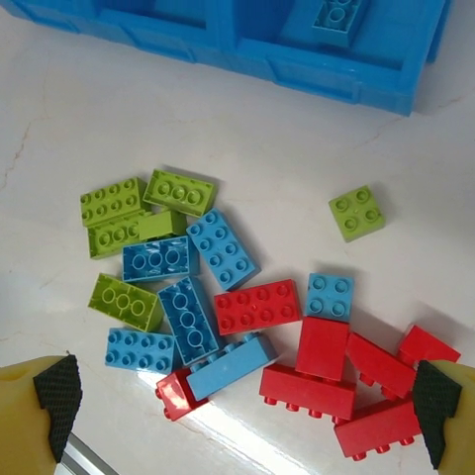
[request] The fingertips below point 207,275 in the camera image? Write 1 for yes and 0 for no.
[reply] 1
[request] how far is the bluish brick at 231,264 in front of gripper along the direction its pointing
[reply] 19.9 centimetres
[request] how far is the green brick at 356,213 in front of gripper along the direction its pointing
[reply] 19.6 centimetres
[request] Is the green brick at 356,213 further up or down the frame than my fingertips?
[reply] up
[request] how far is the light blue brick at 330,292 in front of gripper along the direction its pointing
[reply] 16.6 centimetres
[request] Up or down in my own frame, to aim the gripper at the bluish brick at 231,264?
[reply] down
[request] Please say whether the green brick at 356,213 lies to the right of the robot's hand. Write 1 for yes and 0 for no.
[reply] 1
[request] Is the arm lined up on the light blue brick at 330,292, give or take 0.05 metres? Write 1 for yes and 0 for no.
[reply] 0
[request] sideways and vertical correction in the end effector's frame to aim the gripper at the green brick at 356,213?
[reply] 8.2 centimetres right; 4.1 centimetres down
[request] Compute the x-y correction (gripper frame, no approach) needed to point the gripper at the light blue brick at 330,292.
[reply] 6.1 centimetres right; 9.0 centimetres down
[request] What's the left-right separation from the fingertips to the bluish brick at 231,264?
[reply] 1.2 centimetres left
